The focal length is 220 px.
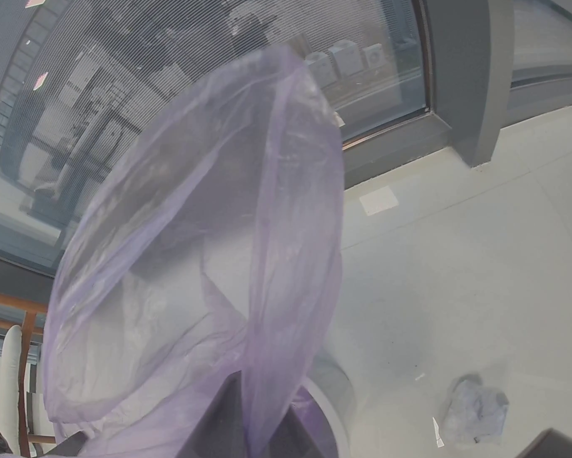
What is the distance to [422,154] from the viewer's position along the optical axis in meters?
0.451

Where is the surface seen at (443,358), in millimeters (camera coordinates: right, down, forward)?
(280, 205, 291)

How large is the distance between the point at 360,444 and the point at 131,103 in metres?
0.764

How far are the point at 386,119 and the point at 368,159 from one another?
10.1 cm

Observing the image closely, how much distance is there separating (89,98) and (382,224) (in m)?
0.623

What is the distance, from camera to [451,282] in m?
0.338

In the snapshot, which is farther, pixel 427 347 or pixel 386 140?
pixel 386 140

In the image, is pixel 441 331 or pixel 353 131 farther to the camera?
pixel 353 131

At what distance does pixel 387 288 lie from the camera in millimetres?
377

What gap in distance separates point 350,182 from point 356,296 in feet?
0.811

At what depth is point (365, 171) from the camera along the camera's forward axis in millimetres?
477

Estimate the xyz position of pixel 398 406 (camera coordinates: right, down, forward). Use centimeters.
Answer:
(21.0, 29.2, 28.1)

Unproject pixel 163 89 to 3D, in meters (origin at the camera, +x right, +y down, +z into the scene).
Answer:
(-0.213, -0.268, 0.331)

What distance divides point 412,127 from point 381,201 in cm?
17.9

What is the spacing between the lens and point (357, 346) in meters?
0.352

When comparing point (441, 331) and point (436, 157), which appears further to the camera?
point (436, 157)

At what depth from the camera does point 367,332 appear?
0.356 meters

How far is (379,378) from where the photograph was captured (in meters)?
0.314

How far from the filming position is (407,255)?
0.389 meters

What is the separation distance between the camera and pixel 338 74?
1.277ft

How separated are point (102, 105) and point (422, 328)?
715 millimetres
